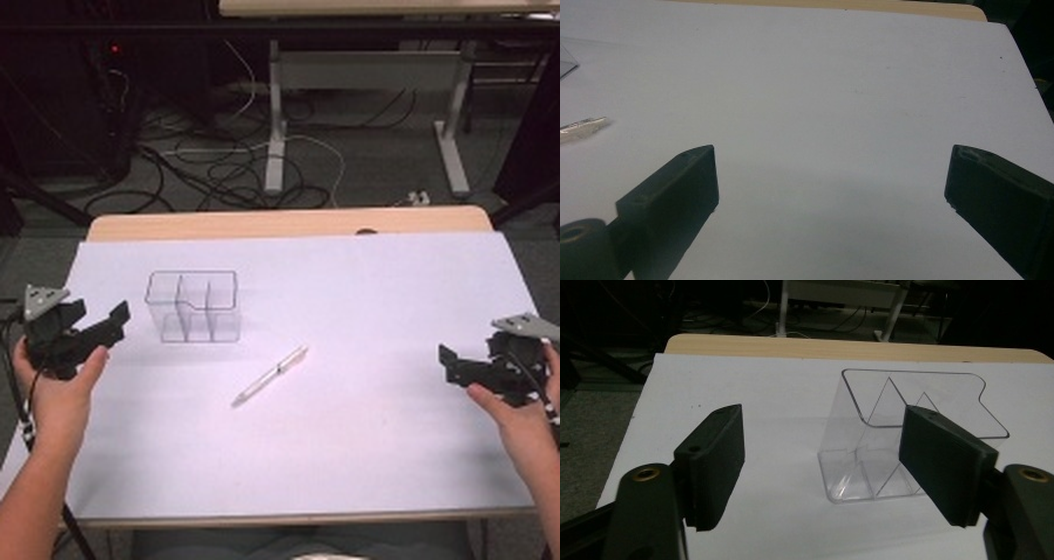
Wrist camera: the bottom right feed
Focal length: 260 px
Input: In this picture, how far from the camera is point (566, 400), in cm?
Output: 108.2 centimetres
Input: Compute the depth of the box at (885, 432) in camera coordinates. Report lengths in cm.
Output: 16.9 centimetres
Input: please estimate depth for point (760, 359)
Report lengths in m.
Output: 0.373 metres
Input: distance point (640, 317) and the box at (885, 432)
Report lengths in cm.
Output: 141.9 centimetres
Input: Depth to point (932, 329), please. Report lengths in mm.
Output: 2089 millimetres
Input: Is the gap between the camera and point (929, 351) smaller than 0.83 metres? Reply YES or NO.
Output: YES
